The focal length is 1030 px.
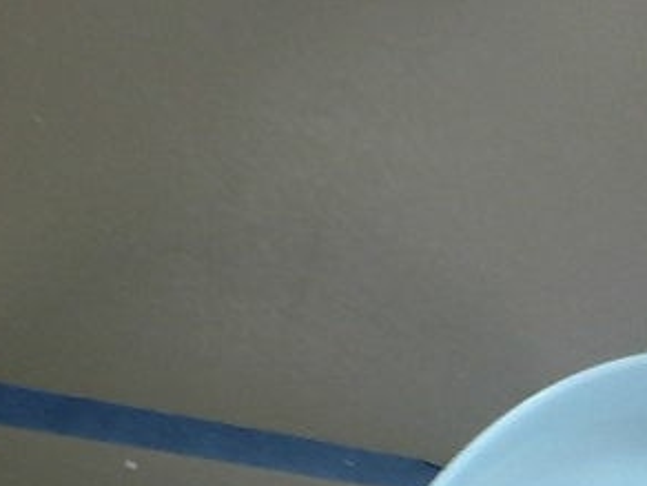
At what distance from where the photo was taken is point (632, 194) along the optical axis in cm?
32.2

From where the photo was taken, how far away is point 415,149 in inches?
11.44

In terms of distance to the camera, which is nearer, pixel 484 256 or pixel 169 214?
pixel 169 214

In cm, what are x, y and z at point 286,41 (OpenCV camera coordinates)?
(-1.0, -5.3, 28.3)

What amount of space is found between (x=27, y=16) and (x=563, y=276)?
162 millimetres

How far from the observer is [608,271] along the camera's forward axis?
30.9cm

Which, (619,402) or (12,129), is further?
(12,129)

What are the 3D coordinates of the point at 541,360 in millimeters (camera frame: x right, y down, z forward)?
(60, 33, 290)

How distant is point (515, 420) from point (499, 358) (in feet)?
0.30

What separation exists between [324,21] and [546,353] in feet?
0.36

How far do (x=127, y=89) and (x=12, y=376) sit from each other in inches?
3.05

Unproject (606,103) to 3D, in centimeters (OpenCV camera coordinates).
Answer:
(8.5, -4.1, 32.9)

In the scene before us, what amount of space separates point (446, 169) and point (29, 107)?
11.5cm

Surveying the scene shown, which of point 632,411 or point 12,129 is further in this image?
point 12,129

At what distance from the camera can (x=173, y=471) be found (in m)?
0.23

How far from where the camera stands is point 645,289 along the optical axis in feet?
1.03

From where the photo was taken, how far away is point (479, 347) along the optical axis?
11.05 inches

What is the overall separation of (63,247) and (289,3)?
0.10 metres

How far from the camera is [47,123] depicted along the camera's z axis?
0.800 ft

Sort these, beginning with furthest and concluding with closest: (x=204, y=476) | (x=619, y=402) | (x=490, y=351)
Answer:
(x=490, y=351), (x=204, y=476), (x=619, y=402)

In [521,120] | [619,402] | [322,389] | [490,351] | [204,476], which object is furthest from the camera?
[521,120]

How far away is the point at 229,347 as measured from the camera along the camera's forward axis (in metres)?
0.25

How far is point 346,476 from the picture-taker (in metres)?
0.25
